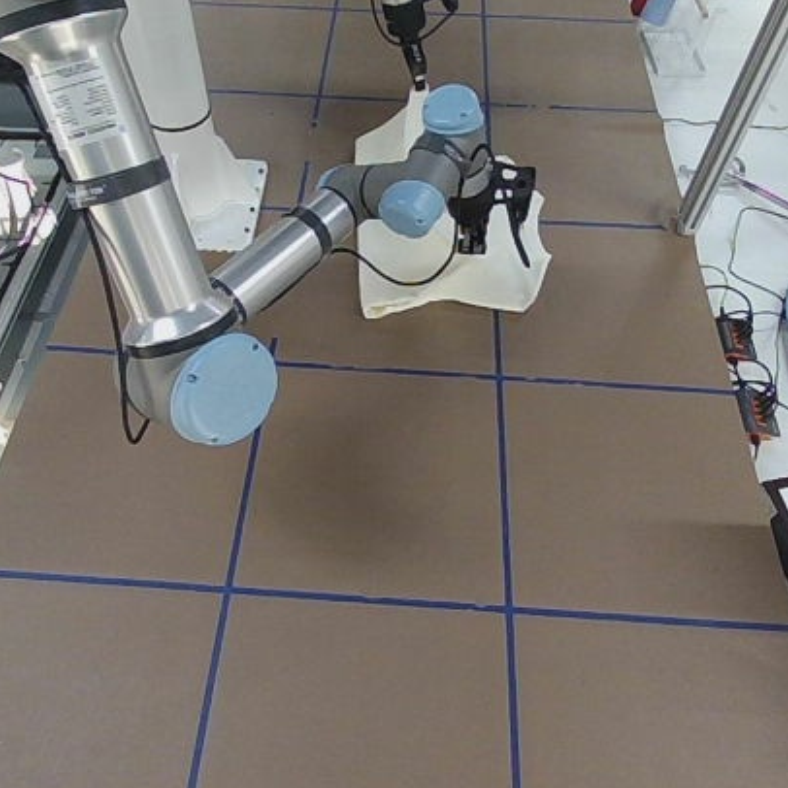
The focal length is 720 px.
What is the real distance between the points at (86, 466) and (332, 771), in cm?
58.5
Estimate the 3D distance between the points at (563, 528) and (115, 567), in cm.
66.1
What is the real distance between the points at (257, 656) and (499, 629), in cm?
33.3
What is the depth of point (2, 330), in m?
2.215
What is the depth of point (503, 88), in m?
1.729
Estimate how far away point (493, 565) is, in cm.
103.9
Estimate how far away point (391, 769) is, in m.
0.890
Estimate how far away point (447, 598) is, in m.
1.011
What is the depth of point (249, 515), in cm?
108.4
